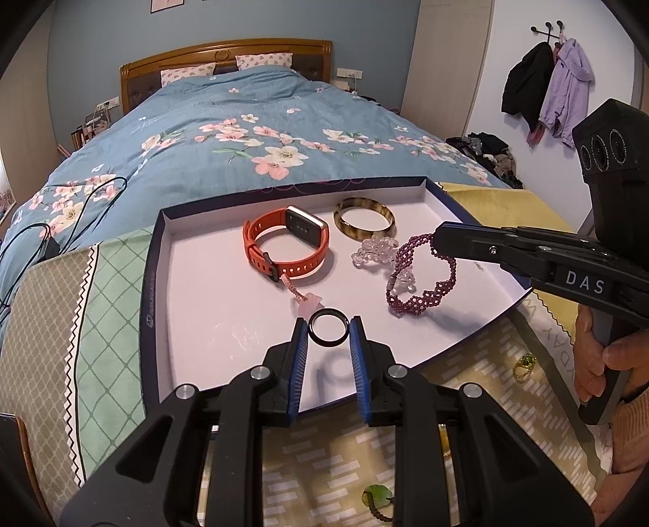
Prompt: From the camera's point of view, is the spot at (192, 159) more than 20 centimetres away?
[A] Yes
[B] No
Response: A

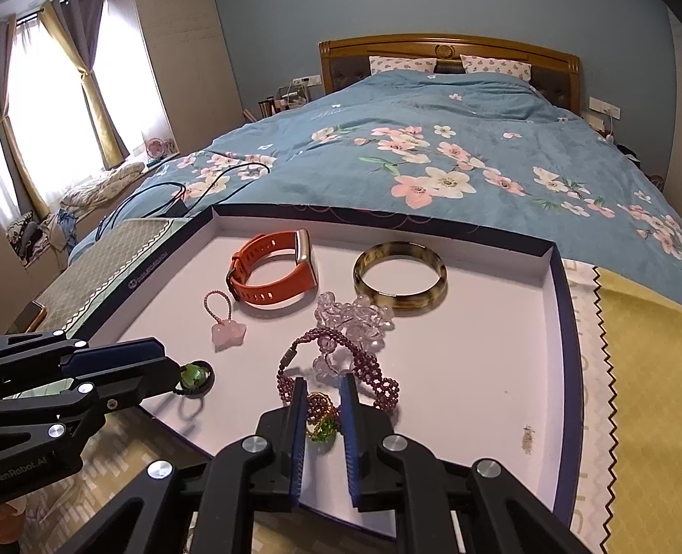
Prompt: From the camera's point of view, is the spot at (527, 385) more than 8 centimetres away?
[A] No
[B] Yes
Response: B

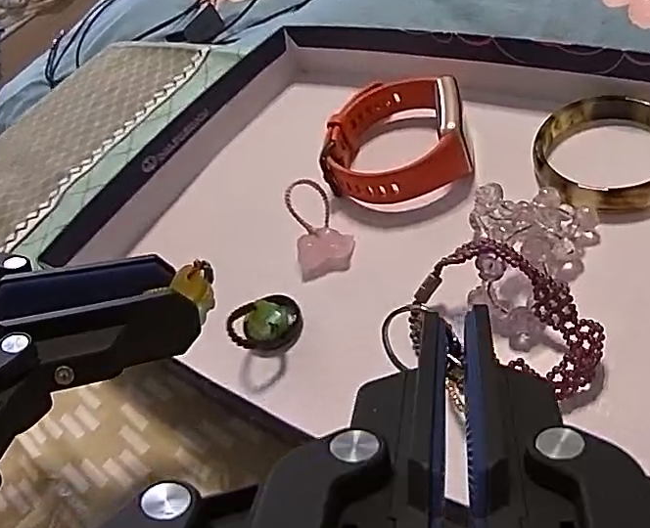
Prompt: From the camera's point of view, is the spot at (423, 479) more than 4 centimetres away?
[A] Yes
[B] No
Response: A

